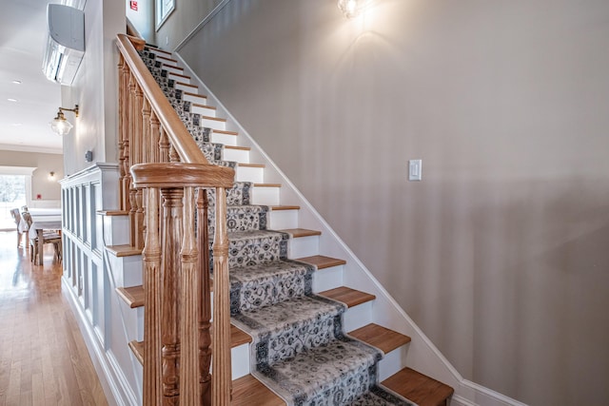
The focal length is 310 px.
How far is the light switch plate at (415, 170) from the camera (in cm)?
176.0
